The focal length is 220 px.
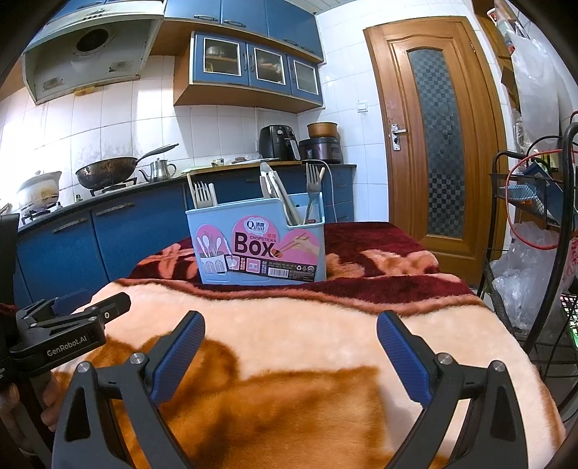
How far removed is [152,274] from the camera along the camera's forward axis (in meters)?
0.36

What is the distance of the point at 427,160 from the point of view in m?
1.08

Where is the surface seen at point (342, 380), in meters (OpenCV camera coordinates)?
(0.037, 0.091, 0.134)

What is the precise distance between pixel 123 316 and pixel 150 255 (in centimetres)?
56.6

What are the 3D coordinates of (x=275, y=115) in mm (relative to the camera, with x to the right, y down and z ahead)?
(-116, -1083, 1546)

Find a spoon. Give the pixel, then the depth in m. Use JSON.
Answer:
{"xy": [269, 180], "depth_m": 0.302}

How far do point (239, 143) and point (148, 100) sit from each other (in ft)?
2.37

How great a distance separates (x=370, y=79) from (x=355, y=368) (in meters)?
1.74

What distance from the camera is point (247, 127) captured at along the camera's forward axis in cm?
140.6

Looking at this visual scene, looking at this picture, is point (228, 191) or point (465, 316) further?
point (228, 191)

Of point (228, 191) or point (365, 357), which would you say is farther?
point (228, 191)

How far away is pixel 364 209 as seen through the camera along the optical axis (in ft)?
5.21

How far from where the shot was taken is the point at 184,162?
116.2 centimetres

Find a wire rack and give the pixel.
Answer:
(535, 224)

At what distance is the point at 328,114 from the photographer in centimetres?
151.1

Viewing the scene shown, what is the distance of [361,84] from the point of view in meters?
1.22

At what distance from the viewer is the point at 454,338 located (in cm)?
14.3

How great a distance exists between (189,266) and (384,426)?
382 mm

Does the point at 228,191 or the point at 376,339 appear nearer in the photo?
the point at 376,339
